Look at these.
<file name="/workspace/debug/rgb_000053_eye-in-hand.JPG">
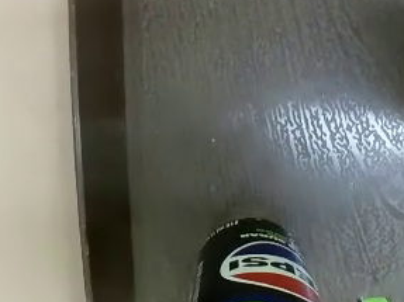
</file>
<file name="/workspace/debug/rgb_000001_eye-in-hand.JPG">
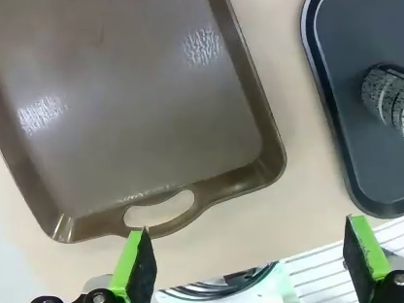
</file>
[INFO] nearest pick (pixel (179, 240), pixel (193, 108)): pixel (193, 108)
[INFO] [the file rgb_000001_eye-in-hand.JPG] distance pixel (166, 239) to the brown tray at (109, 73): 19.4 cm
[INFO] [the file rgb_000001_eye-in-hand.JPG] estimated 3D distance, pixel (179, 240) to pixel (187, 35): 22.4 cm
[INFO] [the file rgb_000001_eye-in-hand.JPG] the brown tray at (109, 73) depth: 32.8 cm
